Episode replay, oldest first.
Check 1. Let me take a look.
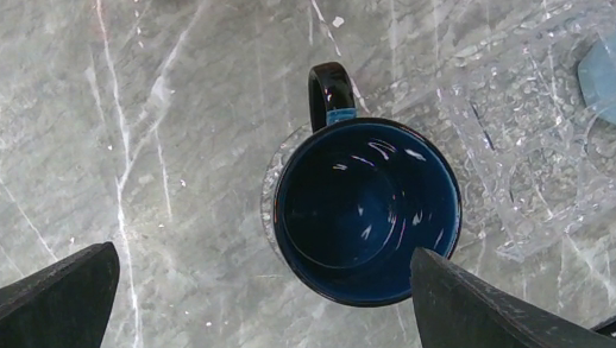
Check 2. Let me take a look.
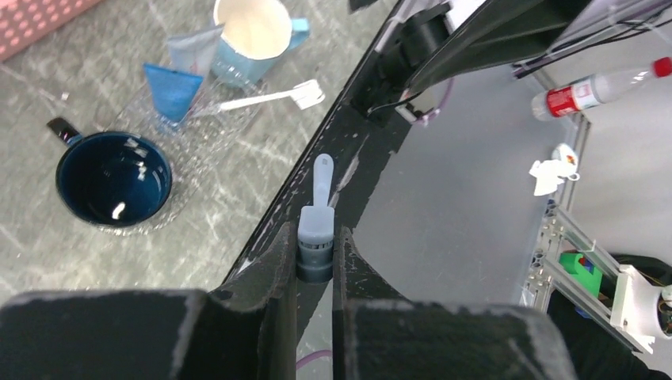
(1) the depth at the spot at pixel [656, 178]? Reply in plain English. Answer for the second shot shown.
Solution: Depth: 112 cm.
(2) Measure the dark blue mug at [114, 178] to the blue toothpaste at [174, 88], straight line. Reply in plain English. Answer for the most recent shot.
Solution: It comes to 14 cm.
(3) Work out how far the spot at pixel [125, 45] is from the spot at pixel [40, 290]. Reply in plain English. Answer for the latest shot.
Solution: Roughly 28 cm in a straight line.
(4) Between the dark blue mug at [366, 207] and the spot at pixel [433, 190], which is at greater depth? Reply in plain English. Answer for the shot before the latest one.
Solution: The farther one is the dark blue mug at [366, 207].
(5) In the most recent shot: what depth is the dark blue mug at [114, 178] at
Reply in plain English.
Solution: About 37 cm from the camera.
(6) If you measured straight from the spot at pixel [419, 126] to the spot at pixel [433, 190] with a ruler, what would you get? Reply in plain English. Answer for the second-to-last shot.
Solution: That's roughly 8 cm.
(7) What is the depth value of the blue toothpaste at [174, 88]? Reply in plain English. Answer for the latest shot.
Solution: That's 30 cm.
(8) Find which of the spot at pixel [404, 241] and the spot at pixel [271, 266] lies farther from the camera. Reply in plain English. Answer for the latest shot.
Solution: Looks like the spot at pixel [404, 241].
